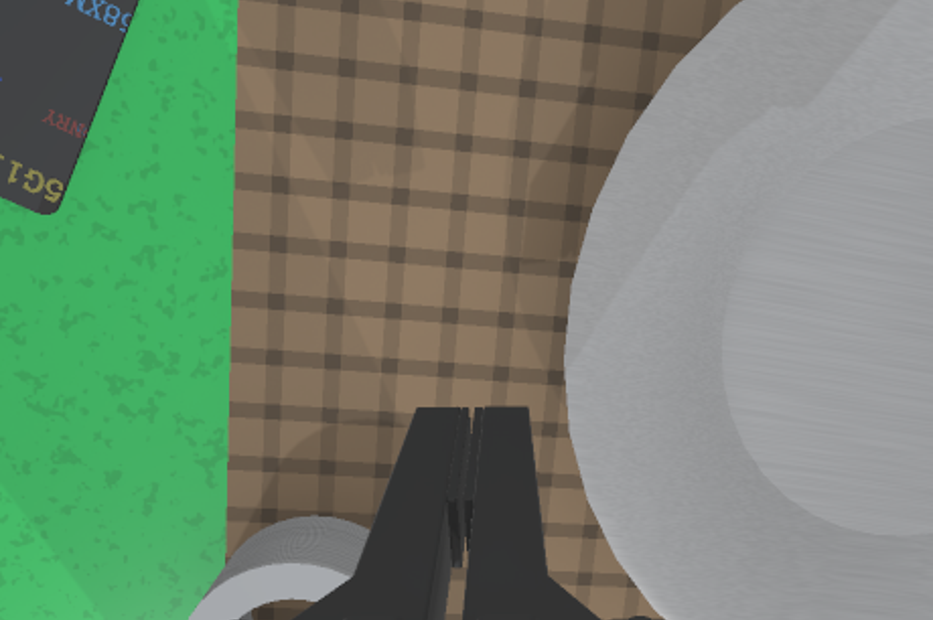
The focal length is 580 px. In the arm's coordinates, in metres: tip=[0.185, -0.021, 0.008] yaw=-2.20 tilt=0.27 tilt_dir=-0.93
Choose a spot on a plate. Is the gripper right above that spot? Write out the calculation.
Plate: at (832, 319)
Where the gripper would land: (474, 387)
Error right in the image ≈ 0.086 m
Error up in the image ≈ 0.014 m
Image right, in the arm's axes = (cos(yaw), sin(yaw)) = (cos(-2.20), sin(-2.20)) = (-0.589, -0.808)
Image up, in the arm's axes = (-sin(yaw), cos(yaw)) = (0.808, -0.589)
Move = error right * image right + error up * image up = 0.086 * (-0.589, -0.808) + 0.014 * (0.808, -0.589) = (-0.039, -0.078) m
Goal = tip + move = (0.185, -0.021) + (-0.039, -0.078) = (0.146, -0.099) m
Distance to move = sqrt((-0.039)^2 + (-0.078)^2) = 0.087 m
Lined up (within 0.02 m)? 0.087 >= 0.02, so no
